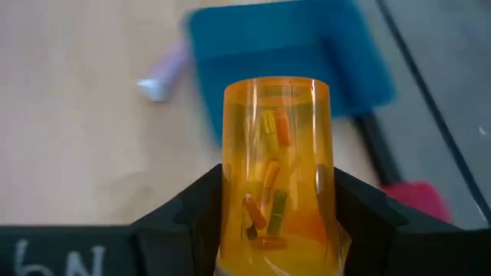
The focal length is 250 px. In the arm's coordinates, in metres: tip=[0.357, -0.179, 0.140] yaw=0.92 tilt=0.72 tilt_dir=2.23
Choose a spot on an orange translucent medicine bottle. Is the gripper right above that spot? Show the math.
Orange translucent medicine bottle: at (277, 146)
Going straight down, the gripper lands at: (269, 179)
Gap right in the picture ≈ -0.008 m, ignoring height (the point only appears right of the landing spot because of the viewpoint)
Gap up in the picture ≈ 0.005 m
Picture right, in the arm's axes = (cos(yaw), sin(yaw)) = (cos(0.92), sin(0.92)) = (0.606, 0.796)
Picture up, in the arm's axes = (-sin(yaw), cos(yaw)) = (-0.796, 0.606)
Move = gap right * picture right + gap up * picture up = -0.008 * (0.606, 0.796) + 0.005 * (-0.796, 0.606) = (-0.009, -0.003) m
Target = tip + move = (0.357, -0.179) + (-0.009, -0.003) = (0.348, -0.182) m
Distance to move = sqrt((-0.009)^2 + (-0.003)^2) = 0.009 m
Lined up (within 0.02 m)? 0.009 < 0.02, so yes
